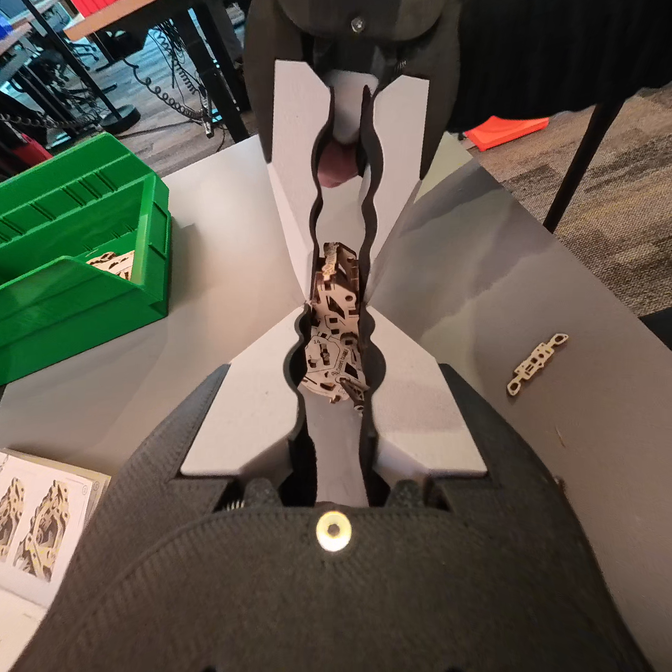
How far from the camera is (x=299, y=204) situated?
0.129 m

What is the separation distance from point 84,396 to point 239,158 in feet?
1.219

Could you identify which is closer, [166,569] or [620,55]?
[166,569]

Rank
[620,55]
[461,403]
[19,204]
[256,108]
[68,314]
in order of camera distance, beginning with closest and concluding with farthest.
[461,403]
[256,108]
[620,55]
[68,314]
[19,204]

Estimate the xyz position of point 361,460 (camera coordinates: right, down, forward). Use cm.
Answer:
(1.6, 8.0, 18.2)

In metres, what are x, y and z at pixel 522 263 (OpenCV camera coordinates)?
(0.148, -0.057, 0.223)

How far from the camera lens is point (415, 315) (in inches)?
8.92

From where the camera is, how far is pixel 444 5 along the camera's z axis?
12.1 centimetres

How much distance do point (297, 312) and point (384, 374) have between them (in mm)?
52

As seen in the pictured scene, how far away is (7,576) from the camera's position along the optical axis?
20.5 centimetres

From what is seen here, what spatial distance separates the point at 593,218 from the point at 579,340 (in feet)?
3.810

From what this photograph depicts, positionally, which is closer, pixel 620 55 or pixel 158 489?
pixel 158 489

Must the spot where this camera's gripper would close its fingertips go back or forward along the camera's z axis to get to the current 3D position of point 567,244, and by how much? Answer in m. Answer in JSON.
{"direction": "forward", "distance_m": 0.803}

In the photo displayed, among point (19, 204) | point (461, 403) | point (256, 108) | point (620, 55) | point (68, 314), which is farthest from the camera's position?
point (19, 204)

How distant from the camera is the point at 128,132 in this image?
2615mm

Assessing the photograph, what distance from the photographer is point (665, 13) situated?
7.18 inches

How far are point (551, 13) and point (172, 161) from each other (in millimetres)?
2553

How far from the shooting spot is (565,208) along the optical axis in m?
0.593

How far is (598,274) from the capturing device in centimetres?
88.5

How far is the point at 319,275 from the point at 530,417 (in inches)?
6.10

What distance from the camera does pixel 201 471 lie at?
6.2 centimetres

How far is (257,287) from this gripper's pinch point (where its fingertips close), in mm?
161

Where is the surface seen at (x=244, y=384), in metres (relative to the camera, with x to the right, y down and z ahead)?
(-0.028, 0.015, 0.085)

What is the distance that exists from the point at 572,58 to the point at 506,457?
0.286m

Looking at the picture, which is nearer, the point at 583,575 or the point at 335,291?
the point at 583,575

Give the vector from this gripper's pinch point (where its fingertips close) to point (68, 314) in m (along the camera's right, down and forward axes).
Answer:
(-0.242, -0.004, 0.104)

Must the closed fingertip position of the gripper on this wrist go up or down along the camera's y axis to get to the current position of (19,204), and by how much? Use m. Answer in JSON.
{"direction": "up", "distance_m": 0.146}
